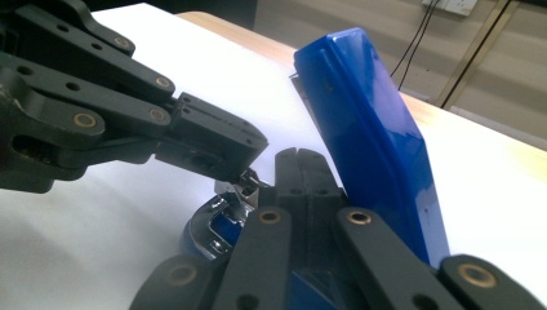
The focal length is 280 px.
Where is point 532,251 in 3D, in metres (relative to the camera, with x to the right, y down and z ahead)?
(0.155, 0.058, 0.167)

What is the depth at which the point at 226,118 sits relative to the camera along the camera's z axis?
4.46 inches

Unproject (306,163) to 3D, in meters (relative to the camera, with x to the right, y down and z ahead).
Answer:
(0.010, 0.003, 0.085)

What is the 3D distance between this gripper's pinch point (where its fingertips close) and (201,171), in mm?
38

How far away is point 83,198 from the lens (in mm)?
155

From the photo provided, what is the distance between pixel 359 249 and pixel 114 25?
39.4cm

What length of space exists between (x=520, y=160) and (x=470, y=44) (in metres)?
1.047

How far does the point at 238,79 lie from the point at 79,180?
16.4 centimetres

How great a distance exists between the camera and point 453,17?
1.053m

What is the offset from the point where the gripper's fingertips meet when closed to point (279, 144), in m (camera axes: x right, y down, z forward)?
(-0.004, -0.014, 0.100)

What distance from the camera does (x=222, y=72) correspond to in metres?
0.281

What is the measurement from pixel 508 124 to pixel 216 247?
1422 millimetres

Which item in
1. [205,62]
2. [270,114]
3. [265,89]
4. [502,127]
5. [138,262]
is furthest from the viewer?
[502,127]

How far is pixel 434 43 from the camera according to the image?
1.125 metres

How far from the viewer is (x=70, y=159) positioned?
0.244ft

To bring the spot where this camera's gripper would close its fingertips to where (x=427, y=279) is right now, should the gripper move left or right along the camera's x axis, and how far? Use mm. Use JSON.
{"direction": "right", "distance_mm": 17}

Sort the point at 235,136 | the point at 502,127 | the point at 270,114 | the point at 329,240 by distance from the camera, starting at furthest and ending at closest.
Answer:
1. the point at 502,127
2. the point at 270,114
3. the point at 235,136
4. the point at 329,240

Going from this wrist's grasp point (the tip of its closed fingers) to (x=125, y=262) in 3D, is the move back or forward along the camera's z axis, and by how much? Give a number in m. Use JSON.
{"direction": "forward", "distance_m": 0.020}

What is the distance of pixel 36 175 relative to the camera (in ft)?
0.247

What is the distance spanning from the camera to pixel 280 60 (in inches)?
14.64

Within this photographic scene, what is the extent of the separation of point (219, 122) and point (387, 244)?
0.075m

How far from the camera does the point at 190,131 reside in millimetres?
100

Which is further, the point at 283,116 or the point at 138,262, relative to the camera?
the point at 283,116

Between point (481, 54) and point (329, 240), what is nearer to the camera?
point (329, 240)

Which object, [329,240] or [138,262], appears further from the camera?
[138,262]

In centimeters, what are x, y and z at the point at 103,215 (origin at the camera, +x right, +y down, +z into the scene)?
(-9.1, 3.2, 14.9)

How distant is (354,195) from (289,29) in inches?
58.61
